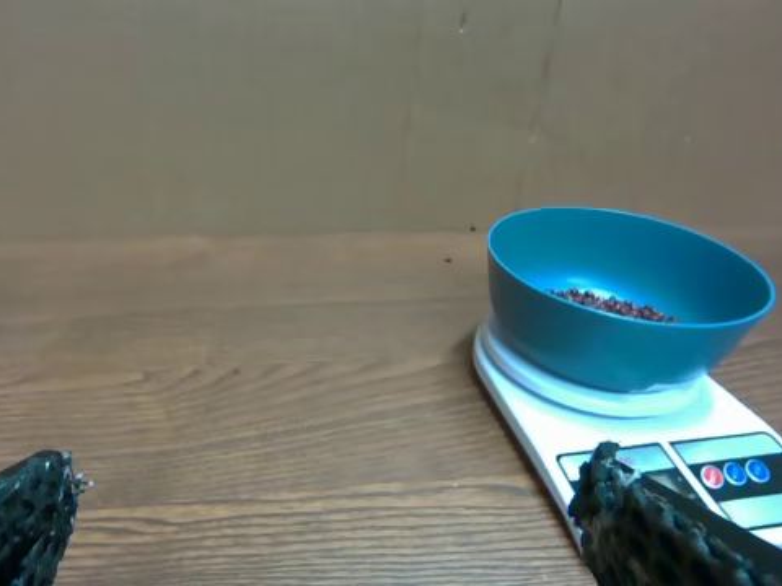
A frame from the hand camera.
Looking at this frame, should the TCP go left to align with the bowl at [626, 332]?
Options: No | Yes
No
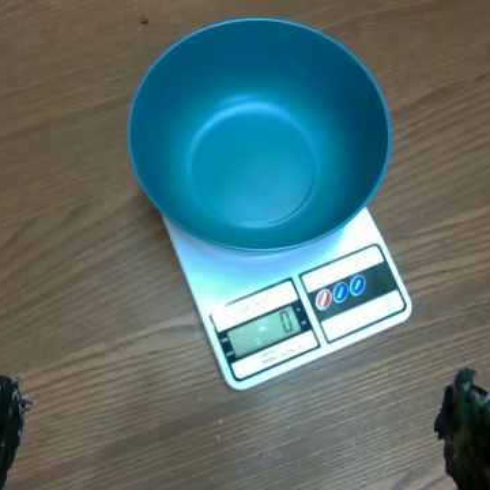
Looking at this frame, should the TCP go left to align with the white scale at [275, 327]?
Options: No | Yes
No
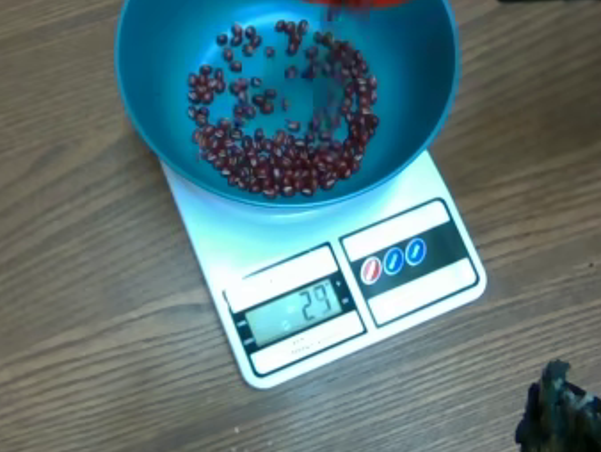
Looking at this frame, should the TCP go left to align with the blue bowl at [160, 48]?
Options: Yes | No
Yes
